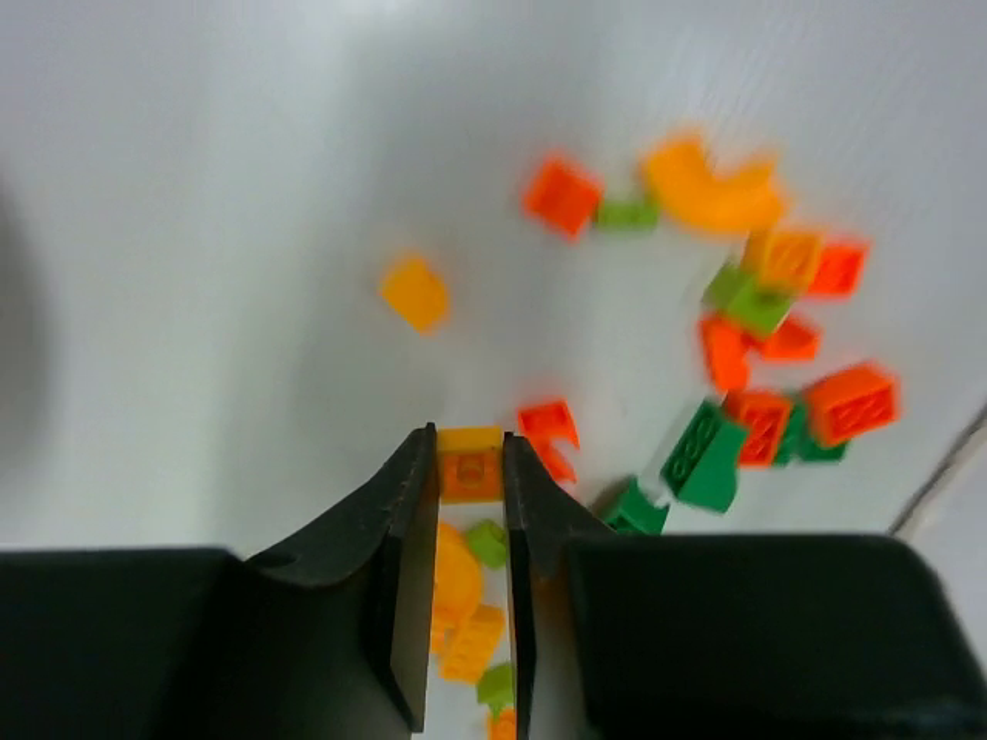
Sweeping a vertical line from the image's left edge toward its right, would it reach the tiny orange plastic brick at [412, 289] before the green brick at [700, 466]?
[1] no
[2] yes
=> 2
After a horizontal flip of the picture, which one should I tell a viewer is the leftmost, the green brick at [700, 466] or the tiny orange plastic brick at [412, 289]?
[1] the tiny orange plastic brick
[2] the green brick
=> 2
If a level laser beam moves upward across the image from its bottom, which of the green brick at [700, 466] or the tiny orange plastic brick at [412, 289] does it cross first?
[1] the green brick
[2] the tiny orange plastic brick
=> 1
